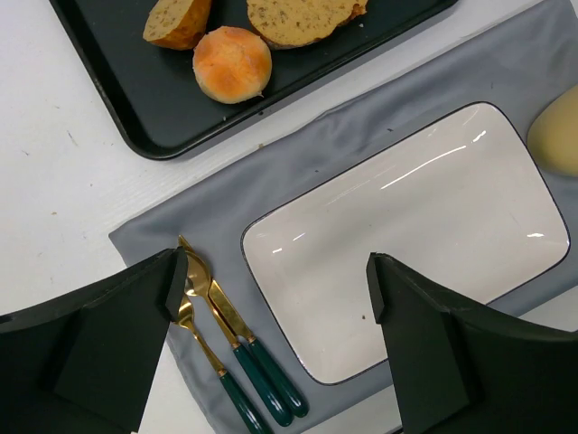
The seeded bread slice at (175, 26) is located 9.4 inches from the end effector's fingertips.
The straight-line distance between the gripper tips and the black tray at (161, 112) is 9.6 inches.
With respect to the fingers, the plate at (454, 201) is located on the right.
